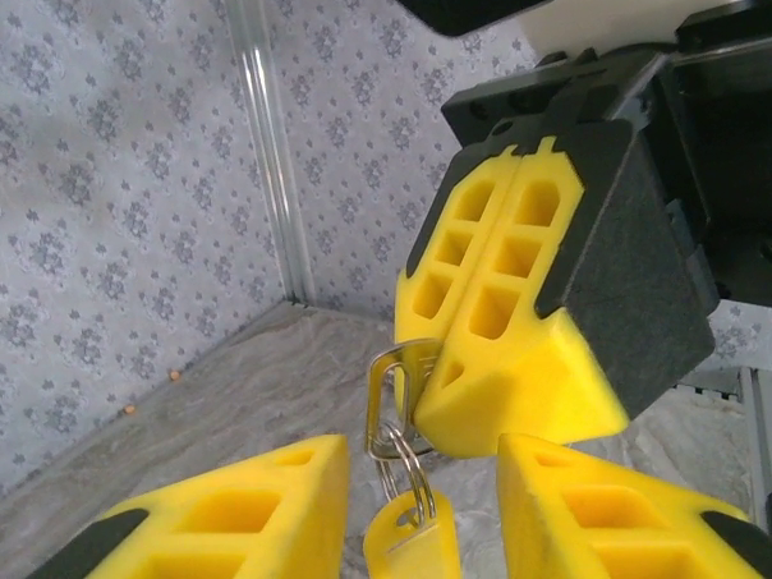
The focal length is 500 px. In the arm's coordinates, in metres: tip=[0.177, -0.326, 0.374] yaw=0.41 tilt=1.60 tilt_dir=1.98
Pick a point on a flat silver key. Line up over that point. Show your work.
Flat silver key: pixel (394, 377)
Where the gripper would land: (428, 525)
Offset right in the picture ≈ -0.005 m
Offset up in the picture ≈ 0.019 m
Picture right, in the arm's axes = (cos(yaw), sin(yaw)) = (cos(0.41), sin(0.41)) = (0.917, 0.399)
Picture up, in the arm's axes = (-sin(yaw), cos(yaw)) = (-0.399, 0.917)
Move = offset right × picture right + offset up × picture up = -0.005 × (0.917, 0.399) + 0.019 × (-0.399, 0.917) = (-0.012, 0.015) m
Target = tip + move = (0.177, -0.326) + (-0.012, 0.015) = (0.165, -0.311) m
Distance to move = √((-0.012)² + 0.015²) = 0.019 m
Already lined up (within 0.02 m)? 0.019 < 0.02, so yes
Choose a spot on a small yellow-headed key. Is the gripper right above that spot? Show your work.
Small yellow-headed key: pixel (412, 547)
Where the gripper would land: (428, 525)
Offset right in the picture ≈ -0.004 m
Offset up in the picture ≈ -0.001 m
Picture right, in the arm's axes = (cos(yaw), sin(yaw)) = (cos(0.41), sin(0.41)) = (0.917, 0.399)
Picture up, in the arm's axes = (-sin(yaw), cos(yaw)) = (-0.399, 0.917)
Move = offset right × picture right + offset up × picture up = -0.004 × (0.917, 0.399) + (-0.001) × (-0.399, 0.917) = (-0.003, -0.003) m
Target = tip + move = (0.177, -0.326) + (-0.003, -0.003) = (0.174, -0.329) m
Distance to move = √((-0.003)² + (-0.003)²) = 0.004 m
Lined up (within 0.02 m)? 0.004 < 0.02, so yes
